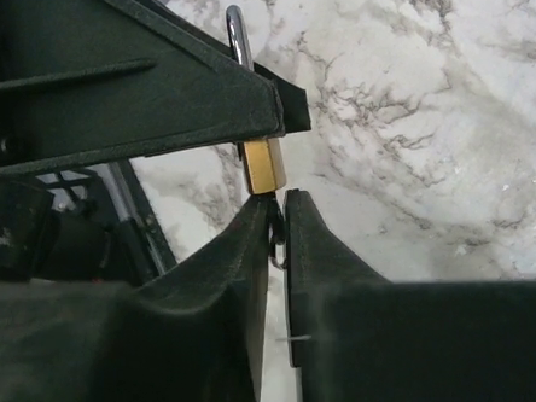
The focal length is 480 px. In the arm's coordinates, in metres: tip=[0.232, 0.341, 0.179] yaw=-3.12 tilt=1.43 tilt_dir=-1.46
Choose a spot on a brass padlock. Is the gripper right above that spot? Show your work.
Brass padlock: at (263, 161)
Spot straight below the gripper: (282, 201)
Gap right in the picture ~ 0.010 m, after correcting for the viewing angle (in raw pixels, the point is left of the landing spot)
Gap up in the picture ~ 0.002 m
Picture right, in the arm's axes = (cos(yaw), sin(yaw)) = (cos(-3.12), sin(-3.12)) = (-1.000, -0.022)
Picture up, in the arm's axes = (-sin(yaw), cos(yaw)) = (0.022, -1.000)
Move = gap right * picture right + gap up * picture up = 0.010 * (-1.000, -0.022) + 0.002 * (0.022, -1.000) = (-0.010, -0.002) m
Target = tip + move = (0.232, 0.341) + (-0.010, -0.002) = (0.222, 0.339) m
Distance to move = sqrt((-0.010)**2 + (-0.002)**2) = 0.010 m
Lined up (within 0.02 m)? 0.010 < 0.02, so yes
